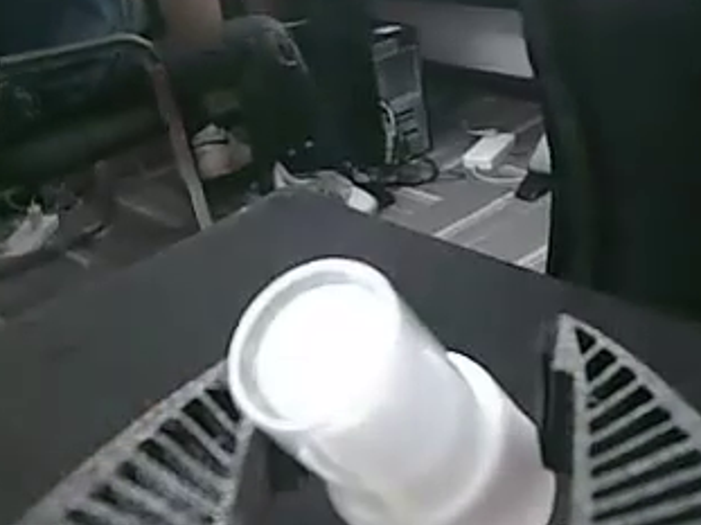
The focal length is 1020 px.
Question: If I'm looking through this camera, how far away is the spot at pixel [593, 174] (millimetres)? Digits only.
Answer: 804

Question: Say how far the spot at pixel [12, 399] is from the spot at pixel [19, 262]. Measure in millimetres. Digits only.
Answer: 1706

Question: At what distance from the camera does the spot at pixel [102, 375] appear (millimetres)? Digits only.
Answer: 590

Question: Is the gap between the camera and the spot at pixel [501, 170] smaller than 4900 millimeters? Reply YES or NO.
Answer: YES

Question: Which one's nearer, the spot at pixel [12, 399] or the spot at pixel [19, 262]?
Answer: spot at pixel [12, 399]

Question: Of the spot at pixel [587, 179] and the spot at pixel [287, 100], which sits deeper in the scene?
Answer: spot at pixel [287, 100]

Question: Calculate the distance from the spot at pixel [593, 174] to the spot at pixel [102, 375]. Measure in millimetres. Digits only.
Answer: 417

Question: What is the distance between the spot at pixel [287, 100] and the spot at pixel [587, 179], measured point to point (millimetres)? Digits only.
Answer: 1321

